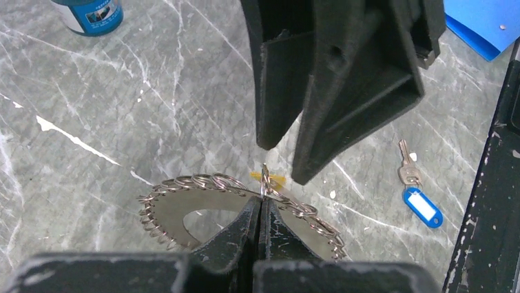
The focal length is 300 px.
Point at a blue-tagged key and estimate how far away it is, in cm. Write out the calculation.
Location: (419, 203)
Edges: (405, 189), (440, 225)
Span in the image = √((440 - 405)² + (225 - 189)²) = 50 px
Real span ≈ 5.0 cm
Depth = focal length · real span / span in the image = 300 · 5.0 / 50 = 30.0 cm
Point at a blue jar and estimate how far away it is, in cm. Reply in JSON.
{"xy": [90, 16], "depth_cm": 31.4}
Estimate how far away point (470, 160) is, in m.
0.337
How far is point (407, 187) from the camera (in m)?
0.315
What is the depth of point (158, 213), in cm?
18.7
